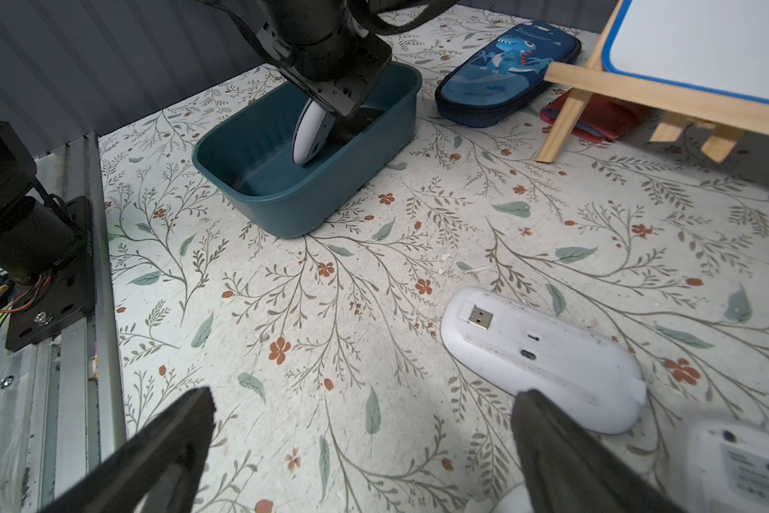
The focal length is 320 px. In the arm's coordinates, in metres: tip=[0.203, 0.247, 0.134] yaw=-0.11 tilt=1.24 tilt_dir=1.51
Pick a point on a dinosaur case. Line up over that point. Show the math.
Dinosaur case: at (490, 86)
Where the gripper would land: (399, 477)
Offset right in the image ≈ 0.130 m
Offset up in the image ≈ 0.331 m
Image right, in the arm's axes = (cos(yaw), sin(yaw)) = (cos(-0.11), sin(-0.11)) = (0.994, -0.110)
Image up, in the arm's axes = (-sin(yaw), cos(yaw)) = (0.110, 0.994)
Move = offset right × image right + offset up × image up = 0.130 × (0.994, -0.110) + 0.331 × (0.110, 0.994) = (0.166, 0.315) m
New position = tip + move = (0.203, 0.247) + (0.166, 0.315) = (0.369, 0.562) m
Distance to move = √(0.166² + 0.315²) = 0.356 m
Already lined up (within 0.02 m)? 0.356 ≥ 0.02, so no
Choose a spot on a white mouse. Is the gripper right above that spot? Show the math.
White mouse: at (513, 343)
Where the gripper would land: (399, 477)
Offset right in the image ≈ 0.076 m
Offset up in the image ≈ 0.058 m
Image right, in the arm's axes = (cos(yaw), sin(yaw)) = (cos(-0.11), sin(-0.11)) = (0.994, -0.110)
Image up, in the arm's axes = (-sin(yaw), cos(yaw)) = (0.110, 0.994)
Move = offset right × image right + offset up × image up = 0.076 × (0.994, -0.110) + 0.058 × (0.110, 0.994) = (0.082, 0.049) m
New position = tip + move = (0.203, 0.247) + (0.082, 0.049) = (0.285, 0.296) m
Distance to move = √(0.082² + 0.049²) = 0.096 m
Lined up (within 0.02 m)? 0.096 ≥ 0.02, so no
